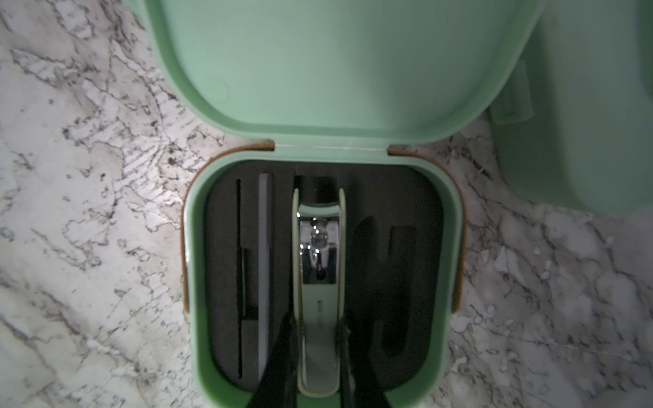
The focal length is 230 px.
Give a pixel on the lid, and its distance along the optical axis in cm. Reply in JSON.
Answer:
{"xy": [336, 64], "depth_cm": 7.2}

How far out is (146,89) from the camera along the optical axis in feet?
0.32

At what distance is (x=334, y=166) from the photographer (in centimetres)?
9.5

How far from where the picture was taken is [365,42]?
0.07m

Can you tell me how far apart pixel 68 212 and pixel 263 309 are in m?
0.10

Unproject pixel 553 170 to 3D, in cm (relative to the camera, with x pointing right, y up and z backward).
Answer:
(8.9, 1.0, -8.6)

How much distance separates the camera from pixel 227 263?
100 millimetres

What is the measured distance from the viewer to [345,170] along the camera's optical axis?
0.314ft

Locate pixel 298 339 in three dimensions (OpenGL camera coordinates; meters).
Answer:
(-0.007, -0.049, -0.085)

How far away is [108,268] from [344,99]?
4.97 inches

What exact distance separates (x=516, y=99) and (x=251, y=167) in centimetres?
10.8

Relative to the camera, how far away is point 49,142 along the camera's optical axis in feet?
0.32

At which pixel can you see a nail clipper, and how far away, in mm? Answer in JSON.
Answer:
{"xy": [318, 255], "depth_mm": 86}

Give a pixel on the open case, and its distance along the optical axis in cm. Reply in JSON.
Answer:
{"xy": [196, 282], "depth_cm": 9.9}

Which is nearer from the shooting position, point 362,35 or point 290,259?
point 362,35

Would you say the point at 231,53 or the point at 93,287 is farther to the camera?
the point at 93,287

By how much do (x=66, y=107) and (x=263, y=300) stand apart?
0.372 ft

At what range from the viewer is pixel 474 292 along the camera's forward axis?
0.12 metres

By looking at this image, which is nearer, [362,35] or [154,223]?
[362,35]

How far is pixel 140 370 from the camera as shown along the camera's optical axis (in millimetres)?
113
